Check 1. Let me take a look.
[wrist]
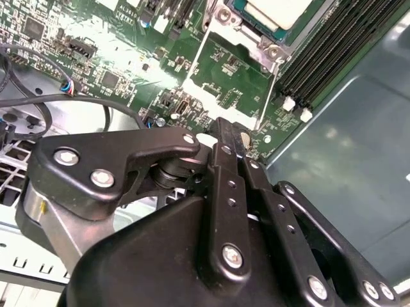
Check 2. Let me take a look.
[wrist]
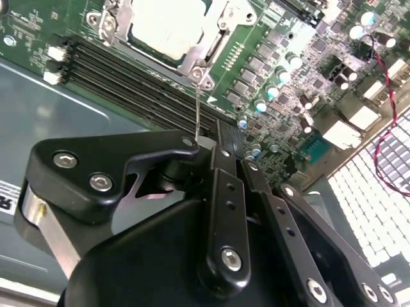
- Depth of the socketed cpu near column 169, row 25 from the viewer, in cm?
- 17.1 cm
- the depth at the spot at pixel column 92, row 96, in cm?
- 21.1 cm
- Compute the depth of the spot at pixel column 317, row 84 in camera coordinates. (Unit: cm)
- 19.5 cm
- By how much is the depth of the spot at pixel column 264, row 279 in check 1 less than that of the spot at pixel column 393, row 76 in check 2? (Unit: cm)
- 10.5 cm
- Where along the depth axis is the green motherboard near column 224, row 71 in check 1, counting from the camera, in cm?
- 20.3 cm
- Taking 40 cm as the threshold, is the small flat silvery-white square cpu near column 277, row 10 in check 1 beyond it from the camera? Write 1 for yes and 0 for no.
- 0
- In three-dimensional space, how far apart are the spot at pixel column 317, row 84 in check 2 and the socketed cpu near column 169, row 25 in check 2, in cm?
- 11.8 cm
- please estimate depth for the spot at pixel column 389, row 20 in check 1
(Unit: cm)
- 18.8 cm
